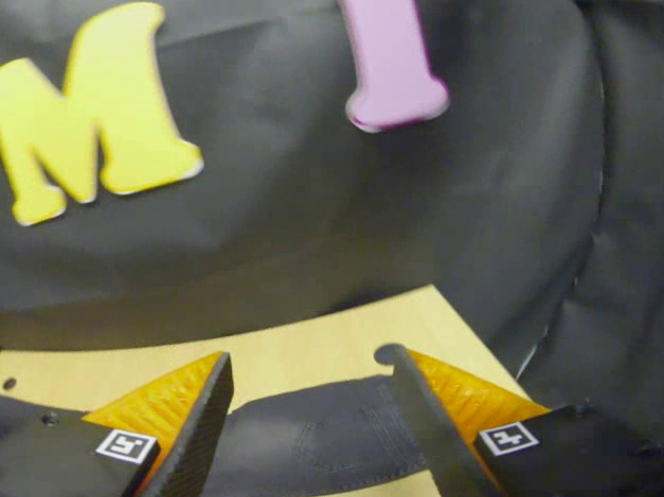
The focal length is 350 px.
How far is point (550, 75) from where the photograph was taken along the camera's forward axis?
0.433 metres

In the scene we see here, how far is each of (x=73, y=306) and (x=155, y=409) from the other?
1.959ft

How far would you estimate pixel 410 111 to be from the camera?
1.453 ft

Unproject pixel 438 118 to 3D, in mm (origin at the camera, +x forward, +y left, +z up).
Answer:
(457, -164, 216)

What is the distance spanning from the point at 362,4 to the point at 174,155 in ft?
1.177

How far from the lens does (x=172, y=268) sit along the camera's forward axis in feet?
1.610

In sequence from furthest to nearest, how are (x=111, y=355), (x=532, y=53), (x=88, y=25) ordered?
(x=111, y=355) > (x=532, y=53) > (x=88, y=25)

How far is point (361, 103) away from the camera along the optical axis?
16.63 inches

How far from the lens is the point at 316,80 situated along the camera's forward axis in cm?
39.0

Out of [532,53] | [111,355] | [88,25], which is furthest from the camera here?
[111,355]

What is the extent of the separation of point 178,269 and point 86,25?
0.461 m

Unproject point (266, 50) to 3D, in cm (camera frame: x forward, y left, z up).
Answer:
(36.0, 8.1, 28.8)

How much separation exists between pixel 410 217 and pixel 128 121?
1.490 ft

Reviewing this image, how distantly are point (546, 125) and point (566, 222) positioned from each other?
265 millimetres

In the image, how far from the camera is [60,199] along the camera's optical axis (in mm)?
403

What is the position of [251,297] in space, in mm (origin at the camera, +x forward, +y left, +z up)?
(559, 135, -97)

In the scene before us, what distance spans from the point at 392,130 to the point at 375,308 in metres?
0.359

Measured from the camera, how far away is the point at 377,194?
1.634 ft

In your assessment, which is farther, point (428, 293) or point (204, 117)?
point (428, 293)

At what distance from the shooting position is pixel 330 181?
468mm

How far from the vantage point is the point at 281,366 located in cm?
51.9

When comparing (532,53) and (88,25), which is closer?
(88,25)

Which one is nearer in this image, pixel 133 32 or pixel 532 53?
pixel 133 32
